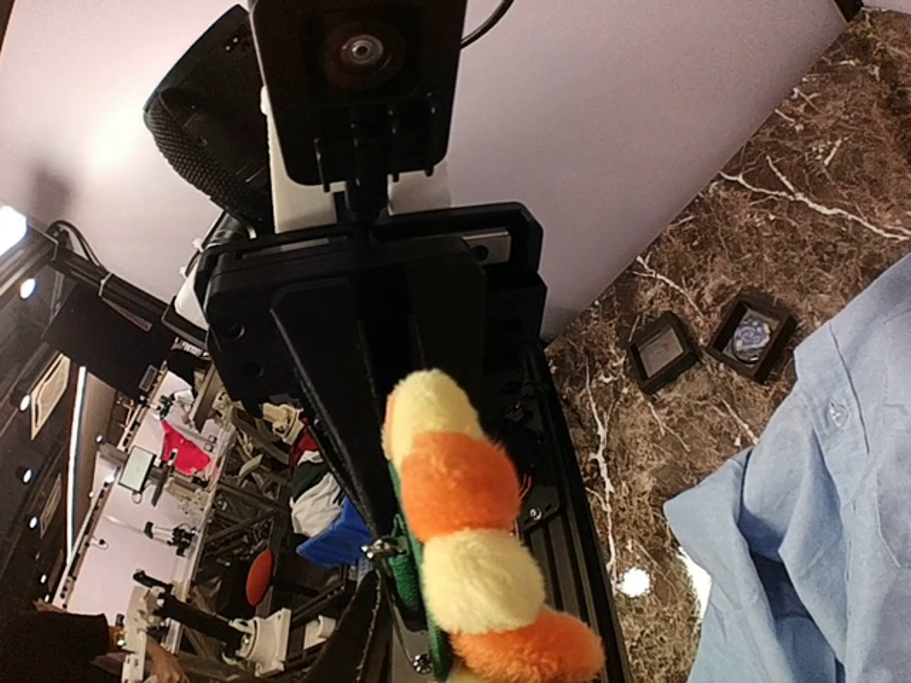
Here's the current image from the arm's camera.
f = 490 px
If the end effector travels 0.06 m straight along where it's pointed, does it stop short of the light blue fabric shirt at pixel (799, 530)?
yes
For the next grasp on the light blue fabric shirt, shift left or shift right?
right
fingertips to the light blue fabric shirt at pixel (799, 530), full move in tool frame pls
right by 0.204 m, down by 0.102 m, forward by 0.085 m
